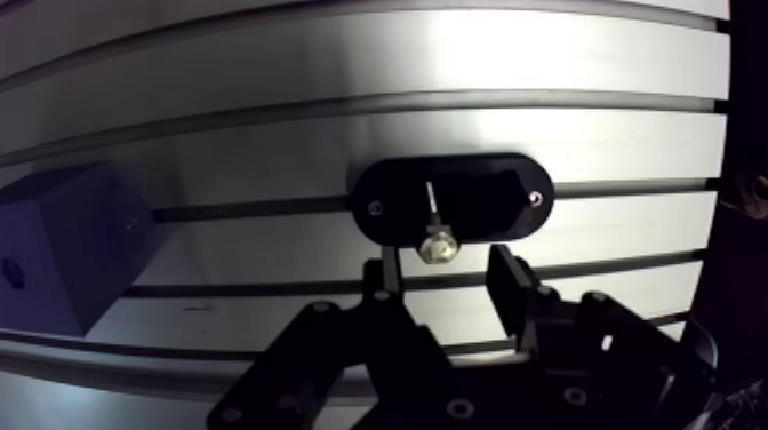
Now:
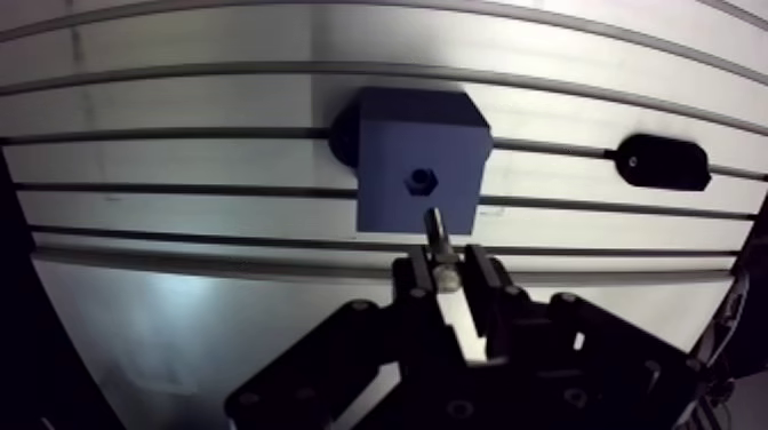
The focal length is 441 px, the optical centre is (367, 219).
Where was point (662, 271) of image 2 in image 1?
hidden
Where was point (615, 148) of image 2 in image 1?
[344, 191]
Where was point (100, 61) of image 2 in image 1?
out of view
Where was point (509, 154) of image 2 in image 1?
[184, 229]
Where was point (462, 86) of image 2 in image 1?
[104, 153]
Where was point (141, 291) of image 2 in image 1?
out of view
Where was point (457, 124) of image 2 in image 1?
[14, 201]
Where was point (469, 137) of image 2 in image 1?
[23, 216]
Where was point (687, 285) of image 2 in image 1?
hidden
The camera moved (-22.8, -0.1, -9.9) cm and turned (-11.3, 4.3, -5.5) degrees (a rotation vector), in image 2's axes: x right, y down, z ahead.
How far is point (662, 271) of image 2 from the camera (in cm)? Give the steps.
Match in image 1: hidden, so can't triangulate
Depth ≈ 38.9 cm
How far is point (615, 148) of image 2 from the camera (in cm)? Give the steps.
Match in image 1: (344, 191)
Lens distortion: too large to triangulate
Depth ≈ 31.5 cm
